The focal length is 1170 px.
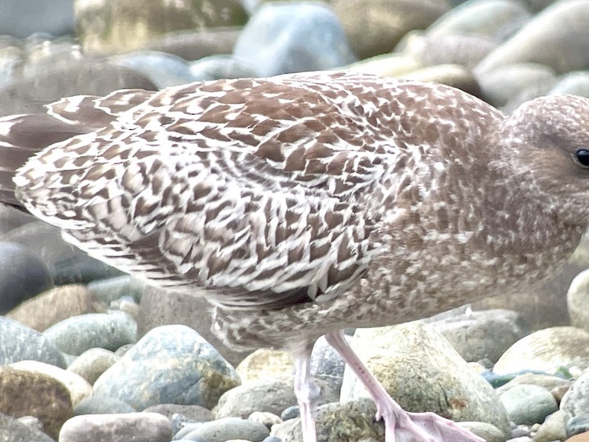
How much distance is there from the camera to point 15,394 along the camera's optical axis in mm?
6089

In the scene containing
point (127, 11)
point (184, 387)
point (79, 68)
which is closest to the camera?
point (184, 387)

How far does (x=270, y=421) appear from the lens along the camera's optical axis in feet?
19.8

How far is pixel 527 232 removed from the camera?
5.07m

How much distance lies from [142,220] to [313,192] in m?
0.87

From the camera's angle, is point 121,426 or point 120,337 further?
point 120,337

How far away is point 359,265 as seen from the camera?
5.06 meters

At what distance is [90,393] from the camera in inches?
255

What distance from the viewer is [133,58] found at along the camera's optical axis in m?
11.9

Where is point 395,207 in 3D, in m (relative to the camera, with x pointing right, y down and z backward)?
(0.44, -0.06, -5.06)

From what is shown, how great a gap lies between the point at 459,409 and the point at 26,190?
2.38 m

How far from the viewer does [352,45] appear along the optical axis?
13977mm

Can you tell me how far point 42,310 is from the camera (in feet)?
25.4

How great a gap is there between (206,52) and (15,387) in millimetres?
7693

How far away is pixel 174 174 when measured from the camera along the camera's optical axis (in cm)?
542

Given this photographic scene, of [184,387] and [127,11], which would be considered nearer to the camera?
[184,387]

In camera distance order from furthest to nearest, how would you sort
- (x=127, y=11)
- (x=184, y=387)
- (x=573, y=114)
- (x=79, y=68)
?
1. (x=127, y=11)
2. (x=79, y=68)
3. (x=184, y=387)
4. (x=573, y=114)

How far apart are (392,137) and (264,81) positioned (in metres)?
0.75

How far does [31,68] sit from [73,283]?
530cm

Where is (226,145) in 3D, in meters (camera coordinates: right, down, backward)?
(-0.31, -0.34, -5.30)

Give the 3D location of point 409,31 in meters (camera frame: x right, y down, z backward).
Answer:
(1.42, -2.34, -14.49)

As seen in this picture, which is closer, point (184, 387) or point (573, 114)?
point (573, 114)

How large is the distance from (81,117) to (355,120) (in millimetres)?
1461
